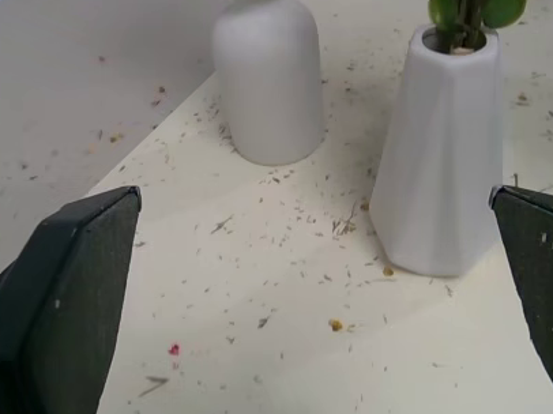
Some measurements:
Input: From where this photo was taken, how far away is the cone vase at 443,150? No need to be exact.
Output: 26 centimeters
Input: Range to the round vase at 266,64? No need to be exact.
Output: 34 centimeters
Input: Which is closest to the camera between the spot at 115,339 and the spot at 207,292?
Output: the spot at 115,339
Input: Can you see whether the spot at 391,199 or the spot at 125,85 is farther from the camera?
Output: the spot at 125,85
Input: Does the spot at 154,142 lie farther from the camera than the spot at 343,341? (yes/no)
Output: yes
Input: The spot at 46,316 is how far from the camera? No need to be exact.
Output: 6 centimeters
